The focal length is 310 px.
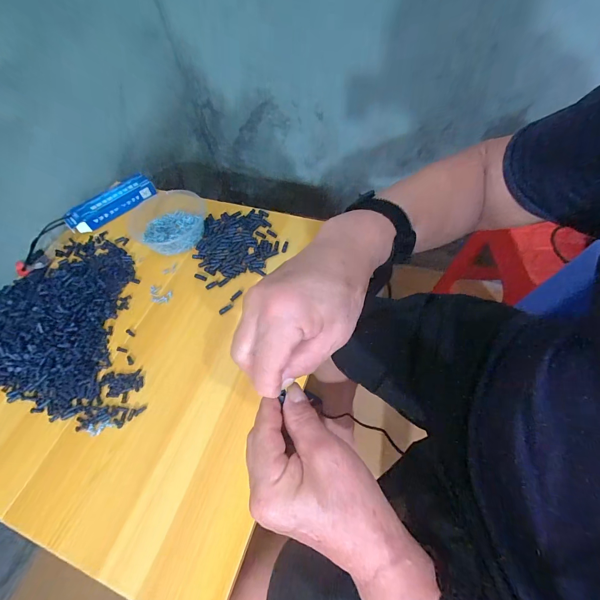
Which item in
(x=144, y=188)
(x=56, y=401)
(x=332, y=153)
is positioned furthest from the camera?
(x=332, y=153)

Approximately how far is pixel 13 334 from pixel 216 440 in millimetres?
377

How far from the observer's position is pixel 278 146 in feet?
3.072

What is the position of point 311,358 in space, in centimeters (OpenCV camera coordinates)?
(0.8, 4.1, 22.2)

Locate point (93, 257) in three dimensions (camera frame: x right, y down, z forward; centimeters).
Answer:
(-39.3, -8.0, 59.5)

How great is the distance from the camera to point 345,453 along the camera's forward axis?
206mm

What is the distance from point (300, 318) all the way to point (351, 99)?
74.2 centimetres

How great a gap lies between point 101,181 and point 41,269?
1.065 feet

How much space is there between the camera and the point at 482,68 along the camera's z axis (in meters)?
0.634

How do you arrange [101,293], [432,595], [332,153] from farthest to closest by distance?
[332,153], [101,293], [432,595]

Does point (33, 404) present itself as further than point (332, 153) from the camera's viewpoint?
No

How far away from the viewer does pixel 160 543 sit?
1.148ft

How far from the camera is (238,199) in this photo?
3.628 feet

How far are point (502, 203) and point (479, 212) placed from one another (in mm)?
20

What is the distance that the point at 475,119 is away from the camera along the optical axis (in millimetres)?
765

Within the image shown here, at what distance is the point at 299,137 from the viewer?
89.0cm

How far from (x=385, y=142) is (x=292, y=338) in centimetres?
81.4

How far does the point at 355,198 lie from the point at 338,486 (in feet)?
3.194

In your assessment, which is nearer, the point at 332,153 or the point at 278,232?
the point at 278,232

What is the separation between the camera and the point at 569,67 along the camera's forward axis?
0.640 metres

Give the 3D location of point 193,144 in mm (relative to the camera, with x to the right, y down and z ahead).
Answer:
(-321, -470, 947)

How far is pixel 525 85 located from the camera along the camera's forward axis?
0.676 m
